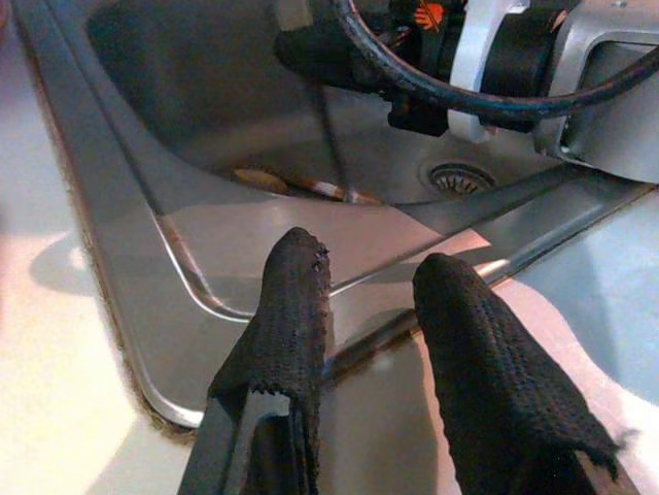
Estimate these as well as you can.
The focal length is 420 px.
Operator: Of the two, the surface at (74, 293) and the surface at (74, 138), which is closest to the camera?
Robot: the surface at (74, 293)
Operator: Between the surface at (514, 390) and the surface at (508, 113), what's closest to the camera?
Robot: the surface at (514, 390)
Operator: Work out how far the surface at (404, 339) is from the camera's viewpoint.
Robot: 11.4 cm
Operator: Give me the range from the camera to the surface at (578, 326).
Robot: 12.3 cm
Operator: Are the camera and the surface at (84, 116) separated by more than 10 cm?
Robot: yes
